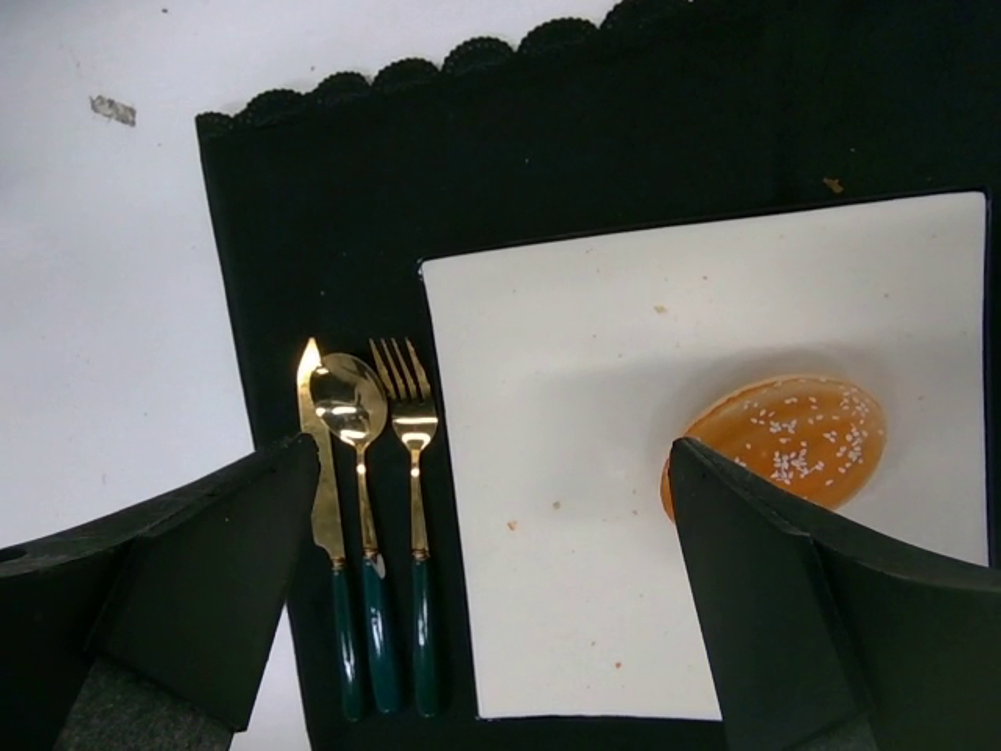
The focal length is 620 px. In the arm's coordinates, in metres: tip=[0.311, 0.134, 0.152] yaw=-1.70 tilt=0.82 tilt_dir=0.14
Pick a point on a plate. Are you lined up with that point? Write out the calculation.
Plate: pixel (593, 517)
Where the gripper would land if lowered vertically: (580, 392)
Offset right in the image ≈ 0.006 m
Offset up in the image ≈ -0.055 m
Image right, in the arm's axes = (cos(yaw), sin(yaw)) = (cos(-1.70), sin(-1.70)) = (-0.129, -0.992)
Image up, in the arm's axes = (-sin(yaw), cos(yaw)) = (0.992, -0.129)
Move = offset right × image right + offset up × image up = 0.006 × (-0.129, -0.992) + (-0.055) × (0.992, -0.129) = (-0.055, 0.001) m
Target = tip + move = (0.311, 0.134) + (-0.055, 0.001) = (0.256, 0.135) m
Length of the move = √((-0.055)² + 0.001²) = 0.055 m
Lined up (within 0.02 m)? 0.055 ≥ 0.02, so no
